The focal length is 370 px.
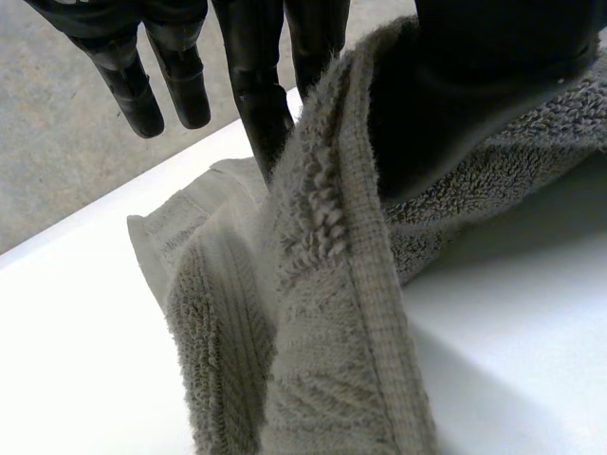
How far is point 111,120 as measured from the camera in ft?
1.972

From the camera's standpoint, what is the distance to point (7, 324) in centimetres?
34.6

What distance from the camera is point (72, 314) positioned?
1.039 ft

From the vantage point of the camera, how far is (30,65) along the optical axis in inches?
21.02

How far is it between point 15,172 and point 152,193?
0.225 m

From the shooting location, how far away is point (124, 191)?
59.5 cm

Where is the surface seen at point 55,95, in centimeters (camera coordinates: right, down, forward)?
(-37.6, -20.5, 55.7)

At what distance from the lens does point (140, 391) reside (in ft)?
0.727

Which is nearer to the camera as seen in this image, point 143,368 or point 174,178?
point 143,368

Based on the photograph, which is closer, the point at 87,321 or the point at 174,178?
the point at 87,321

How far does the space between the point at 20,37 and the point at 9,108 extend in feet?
0.329

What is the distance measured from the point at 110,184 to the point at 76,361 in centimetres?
43.5

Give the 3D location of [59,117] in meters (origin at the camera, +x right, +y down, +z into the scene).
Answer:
(-0.377, -0.175, 0.568)

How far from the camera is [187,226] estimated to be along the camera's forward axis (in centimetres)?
30.9

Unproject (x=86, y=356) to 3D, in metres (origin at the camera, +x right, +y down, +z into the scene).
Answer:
(-0.155, 0.090, 0.263)

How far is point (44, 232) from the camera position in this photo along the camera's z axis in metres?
0.588

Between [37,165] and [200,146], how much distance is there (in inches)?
9.81

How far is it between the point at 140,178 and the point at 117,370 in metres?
0.445

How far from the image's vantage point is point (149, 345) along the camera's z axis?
0.827 feet

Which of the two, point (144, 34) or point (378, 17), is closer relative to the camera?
point (144, 34)

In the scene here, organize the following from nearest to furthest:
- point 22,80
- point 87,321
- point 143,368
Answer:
1. point 143,368
2. point 87,321
3. point 22,80

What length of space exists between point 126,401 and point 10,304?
252mm

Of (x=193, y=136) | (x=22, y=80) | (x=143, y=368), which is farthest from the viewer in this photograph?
(x=193, y=136)
